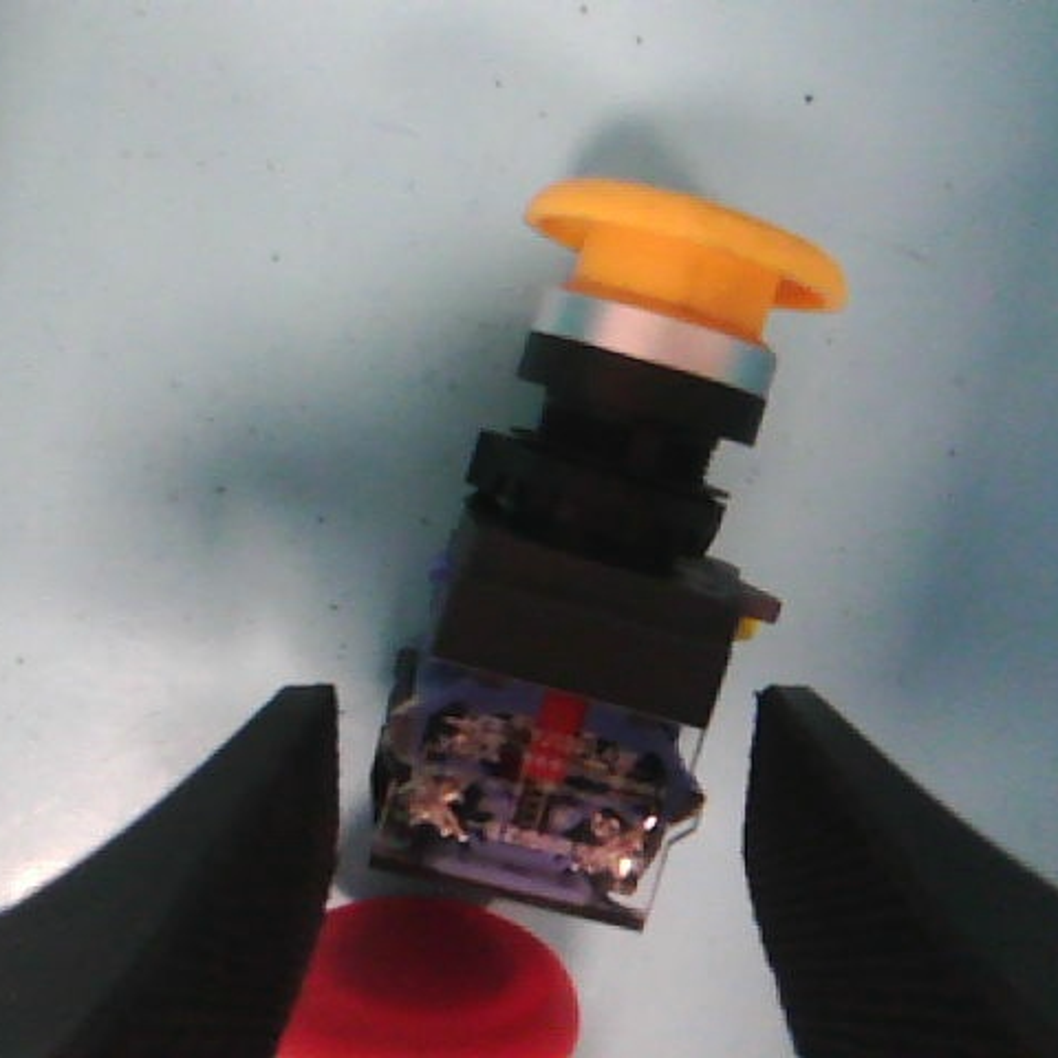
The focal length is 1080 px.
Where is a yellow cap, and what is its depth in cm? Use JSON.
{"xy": [688, 258], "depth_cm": 12.0}
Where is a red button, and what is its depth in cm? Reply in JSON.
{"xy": [413, 975], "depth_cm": 12.8}
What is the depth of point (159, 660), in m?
0.150
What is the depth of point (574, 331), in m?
0.122
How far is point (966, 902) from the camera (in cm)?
7.4
